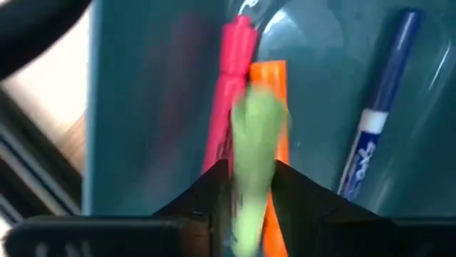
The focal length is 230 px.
Question: fingertips to the orange marker located at (274, 79) under 7.4 cm?
Answer: yes

Question: What left-right and up-down translation of the end effector aligns it with the blue-capped marker located at (377, 107), leaving depth alone? Report lengths in centimeters. Roughly is fine. Digits only. Positive means right and down.
Answer: [7, -3]

Question: Does the extended centerline of the gripper come within 2 cm of the pink marker located at (231, 93)?
Answer: no

Question: Measured only along the gripper's pointing direction, how far away from the fingertips is the pink marker located at (231, 93)? Report lengths in centimeters. Roughly is fine. Digits only.
Answer: 2

Question: fingertips to the pale green marker located at (253, 135) under 6 cm?
Answer: yes

